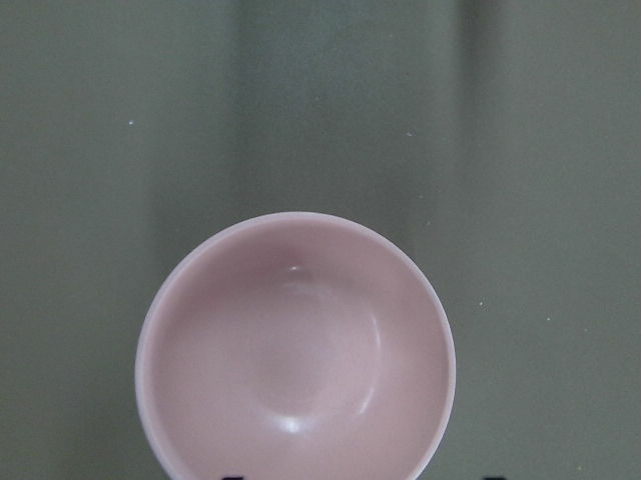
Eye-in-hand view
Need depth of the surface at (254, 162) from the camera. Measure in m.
0.23 m

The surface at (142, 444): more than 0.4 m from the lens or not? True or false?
False

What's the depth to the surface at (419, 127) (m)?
0.24 m

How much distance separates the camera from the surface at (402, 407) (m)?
0.20 m

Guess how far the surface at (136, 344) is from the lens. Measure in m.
0.23 m

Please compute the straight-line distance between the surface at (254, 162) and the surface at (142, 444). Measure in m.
0.15 m

